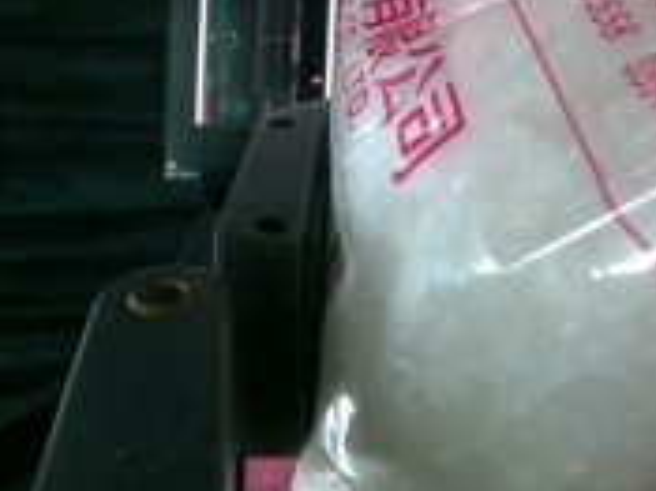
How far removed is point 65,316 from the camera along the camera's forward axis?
231.8cm

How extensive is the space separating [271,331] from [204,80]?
5.596 feet

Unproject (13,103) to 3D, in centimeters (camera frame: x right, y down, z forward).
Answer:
(-81.6, -37.5, 217.5)

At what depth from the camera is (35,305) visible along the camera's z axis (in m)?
2.317

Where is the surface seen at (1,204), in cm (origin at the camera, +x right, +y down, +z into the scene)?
(-86.3, -11.4, 225.0)

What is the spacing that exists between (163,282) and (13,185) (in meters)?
2.306

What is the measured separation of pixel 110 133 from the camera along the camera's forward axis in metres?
2.166

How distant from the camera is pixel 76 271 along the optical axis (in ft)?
7.475

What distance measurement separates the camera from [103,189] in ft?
7.244

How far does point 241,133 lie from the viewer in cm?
174.7

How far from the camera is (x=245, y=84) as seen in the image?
1.718 m

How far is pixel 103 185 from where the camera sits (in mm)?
2206

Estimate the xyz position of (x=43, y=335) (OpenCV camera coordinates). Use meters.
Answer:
(-0.775, 0.242, 2.340)

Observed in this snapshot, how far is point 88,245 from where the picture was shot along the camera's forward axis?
2255 millimetres
